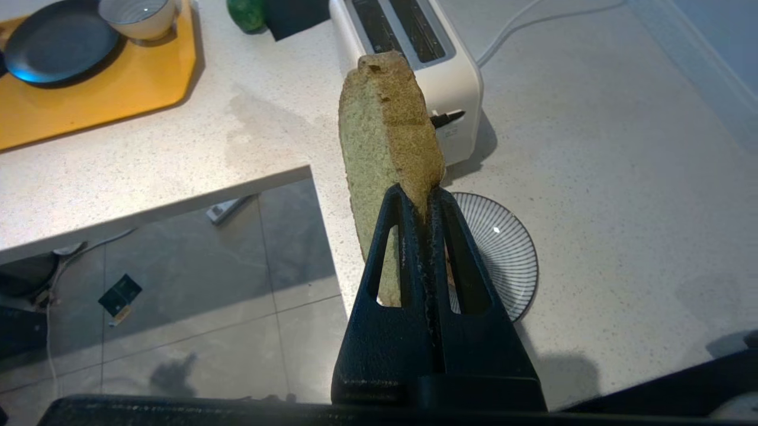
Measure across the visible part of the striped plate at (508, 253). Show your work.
Real size ≈ 14.1 cm
Endpoints: (482, 196), (531, 303)
Size in the image = sqrt((531 - 482)^2 + (303 - 196)^2) = 118 px
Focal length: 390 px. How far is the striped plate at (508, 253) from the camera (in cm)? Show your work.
Depth = focal length * real size / size in the image = 390 * 14.1 / 118 = 46.6 cm
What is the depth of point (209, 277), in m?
1.362
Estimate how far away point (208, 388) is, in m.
1.210
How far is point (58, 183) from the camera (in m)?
0.565
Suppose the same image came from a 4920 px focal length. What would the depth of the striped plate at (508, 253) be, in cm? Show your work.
Depth = focal length * real size / size in the image = 4920 * 14.1 / 118 = 587.9 cm
